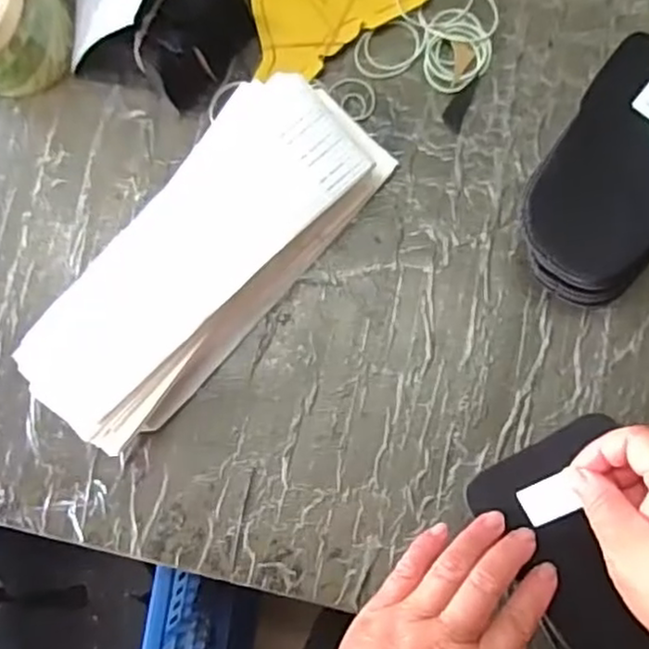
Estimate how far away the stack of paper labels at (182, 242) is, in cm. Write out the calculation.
Edges: (335, 103), (58, 418)
Real size ≈ 29.4 cm
Size in pixels = √((335 - 58)² + (418 - 103)²) = 419 px
Focal length ≈ 690 px
Distance from the camera = focal length · real size / size in pixels = 690 · 29.4 / 419 = 48.4 cm
